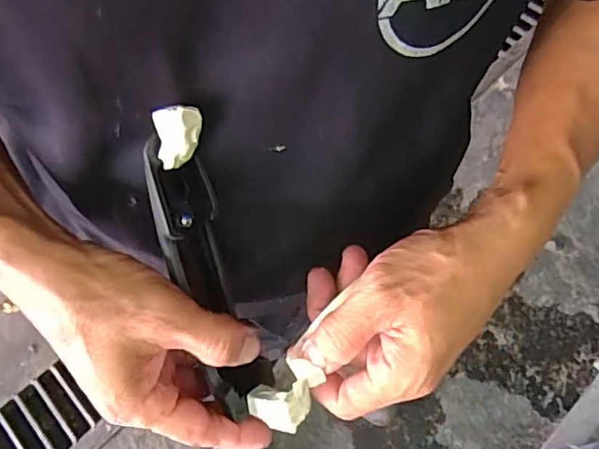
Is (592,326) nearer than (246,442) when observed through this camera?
No

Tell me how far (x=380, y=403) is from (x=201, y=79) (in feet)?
0.62

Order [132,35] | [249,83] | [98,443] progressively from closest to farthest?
[132,35]
[249,83]
[98,443]

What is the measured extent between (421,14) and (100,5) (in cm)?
13.2

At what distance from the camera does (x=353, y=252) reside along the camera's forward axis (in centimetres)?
34.2

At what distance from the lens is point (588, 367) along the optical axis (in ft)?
4.35

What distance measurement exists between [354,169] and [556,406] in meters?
1.21

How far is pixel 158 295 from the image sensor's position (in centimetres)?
27.8

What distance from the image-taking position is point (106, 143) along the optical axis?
0.910ft

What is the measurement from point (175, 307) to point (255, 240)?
0.07 m

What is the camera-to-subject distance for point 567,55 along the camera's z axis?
0.34m

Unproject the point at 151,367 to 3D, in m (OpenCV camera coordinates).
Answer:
(-0.078, 0.075, 0.292)

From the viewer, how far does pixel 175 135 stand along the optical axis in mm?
255

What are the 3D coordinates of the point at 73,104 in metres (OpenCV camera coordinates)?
(-0.104, -0.055, 0.255)

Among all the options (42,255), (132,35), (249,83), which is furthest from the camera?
(42,255)

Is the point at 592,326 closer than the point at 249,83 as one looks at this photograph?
No

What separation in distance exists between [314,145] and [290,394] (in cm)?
13.4

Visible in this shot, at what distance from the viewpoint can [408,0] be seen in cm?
23.1

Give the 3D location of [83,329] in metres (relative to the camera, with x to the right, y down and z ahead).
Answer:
(-0.106, 0.052, 0.273)

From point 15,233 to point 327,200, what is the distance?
0.17 meters

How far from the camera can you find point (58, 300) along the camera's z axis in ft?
0.90

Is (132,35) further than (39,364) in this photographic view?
No

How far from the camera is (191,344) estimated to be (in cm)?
28.3
